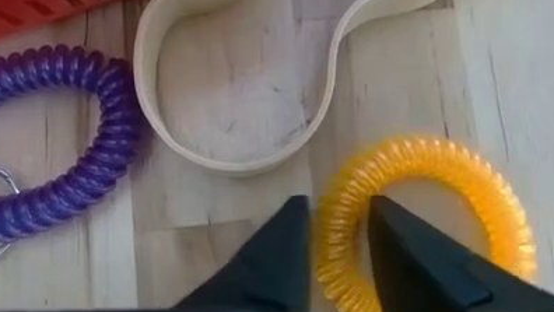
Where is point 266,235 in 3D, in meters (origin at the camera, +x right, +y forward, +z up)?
(-0.002, 0.083, -0.014)

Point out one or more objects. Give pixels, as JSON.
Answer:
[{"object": "yellow coil ring", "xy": [474, 183]}, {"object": "purple coil ring", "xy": [7, 149]}]

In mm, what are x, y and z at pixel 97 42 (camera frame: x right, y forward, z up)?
(-41, 105, 26)

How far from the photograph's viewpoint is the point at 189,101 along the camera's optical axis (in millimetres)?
103

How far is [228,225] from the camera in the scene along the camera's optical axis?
0.10 meters

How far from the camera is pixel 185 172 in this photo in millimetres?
101

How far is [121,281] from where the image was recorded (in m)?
0.10

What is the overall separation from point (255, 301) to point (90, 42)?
75mm

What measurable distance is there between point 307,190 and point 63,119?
5.5 cm

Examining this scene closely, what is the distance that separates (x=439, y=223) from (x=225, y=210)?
48 millimetres

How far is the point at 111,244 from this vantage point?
9.9 centimetres

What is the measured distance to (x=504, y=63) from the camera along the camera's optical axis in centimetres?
10.6

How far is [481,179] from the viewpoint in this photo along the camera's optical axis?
97mm

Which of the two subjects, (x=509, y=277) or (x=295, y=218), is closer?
(x=509, y=277)

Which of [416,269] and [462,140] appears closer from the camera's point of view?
[416,269]

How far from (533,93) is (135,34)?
0.10 metres

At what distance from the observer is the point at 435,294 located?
2.63 inches
